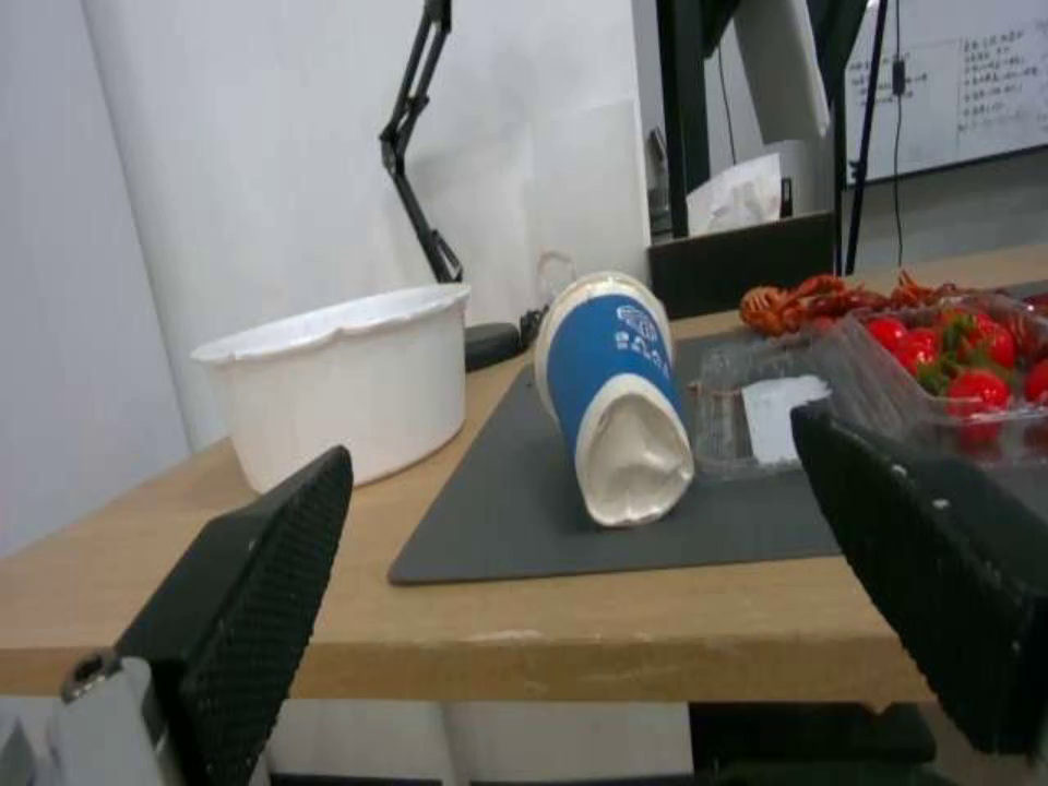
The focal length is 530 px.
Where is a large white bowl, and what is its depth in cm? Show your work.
Location: (366, 374)
Edge pixels: (229, 426), (463, 363)
Span in the image = √((463 - 229)² + (426 - 363)²) = 242 px
Real span ≈ 18.2 cm
Depth = focal length × real span / span in the image = 530 × 18.2 / 242 = 39.9 cm
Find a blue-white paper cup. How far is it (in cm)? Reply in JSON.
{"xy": [602, 345], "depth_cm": 29.1}
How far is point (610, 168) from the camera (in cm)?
76.7
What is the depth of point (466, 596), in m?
0.255
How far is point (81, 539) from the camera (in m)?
0.425
